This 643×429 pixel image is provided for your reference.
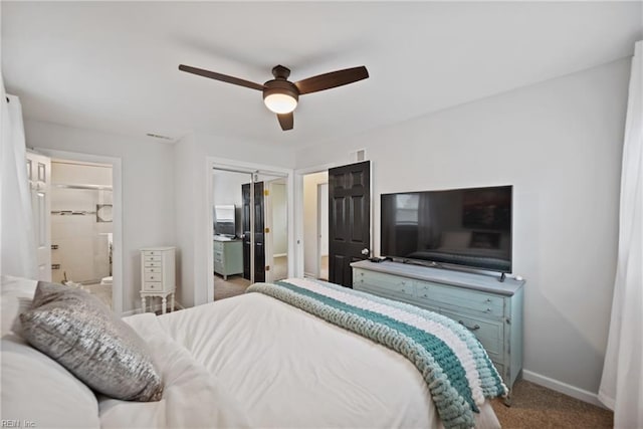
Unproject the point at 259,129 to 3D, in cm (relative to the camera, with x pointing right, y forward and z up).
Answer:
(-78, 344, 108)

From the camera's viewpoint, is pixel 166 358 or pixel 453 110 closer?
pixel 166 358

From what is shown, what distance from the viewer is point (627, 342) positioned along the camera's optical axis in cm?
169

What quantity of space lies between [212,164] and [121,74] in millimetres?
1592

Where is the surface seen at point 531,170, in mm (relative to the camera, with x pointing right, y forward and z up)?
(1768, 2281, 371)

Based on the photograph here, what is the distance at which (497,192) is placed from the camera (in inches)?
91.5

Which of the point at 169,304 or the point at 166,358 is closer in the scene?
the point at 166,358

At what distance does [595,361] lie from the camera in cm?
199

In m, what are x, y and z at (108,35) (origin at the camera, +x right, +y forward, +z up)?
(-1.30, 1.66, 1.09)

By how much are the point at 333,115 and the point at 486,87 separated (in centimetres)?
145

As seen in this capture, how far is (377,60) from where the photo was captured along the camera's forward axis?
1.95 m

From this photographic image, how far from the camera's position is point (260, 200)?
15.9 ft

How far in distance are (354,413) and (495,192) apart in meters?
2.16

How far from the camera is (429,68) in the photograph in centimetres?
206

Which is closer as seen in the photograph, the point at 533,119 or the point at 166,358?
the point at 166,358

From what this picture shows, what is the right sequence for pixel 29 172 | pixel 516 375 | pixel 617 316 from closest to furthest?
pixel 617 316 < pixel 516 375 < pixel 29 172

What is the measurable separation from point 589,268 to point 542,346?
28.6 inches

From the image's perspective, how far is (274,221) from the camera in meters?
4.84

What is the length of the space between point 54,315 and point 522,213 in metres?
2.96

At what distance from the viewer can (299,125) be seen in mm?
3318

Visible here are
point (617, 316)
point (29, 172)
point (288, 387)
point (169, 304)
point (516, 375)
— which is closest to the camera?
point (288, 387)

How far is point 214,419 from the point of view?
2.67 feet

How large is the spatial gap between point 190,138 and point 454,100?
3.14 metres
